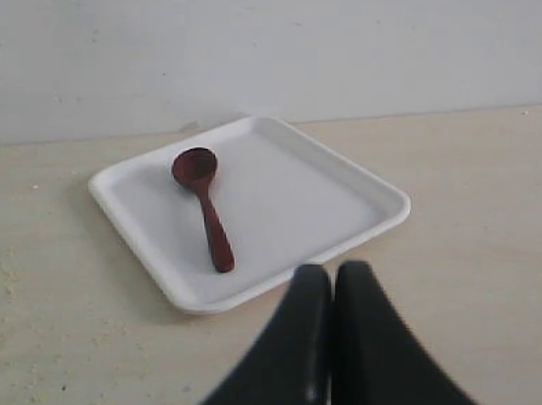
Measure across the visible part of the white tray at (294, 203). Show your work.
Physical size ≈ 19.3 cm
Opposite edges: (136, 254), (336, 154)
Size in the image = √((336 - 136)² + (254 - 154)²) = 224 px
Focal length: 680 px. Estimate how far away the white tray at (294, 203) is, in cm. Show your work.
Depth = focal length × physical size / size in the image = 680 × 19.3 / 224 = 58.6 cm
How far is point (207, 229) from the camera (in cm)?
51.9
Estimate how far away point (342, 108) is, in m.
0.698
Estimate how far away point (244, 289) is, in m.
0.462
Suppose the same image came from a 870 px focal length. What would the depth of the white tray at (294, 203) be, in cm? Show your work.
Depth = focal length × physical size / size in the image = 870 × 19.3 / 224 = 75.0 cm
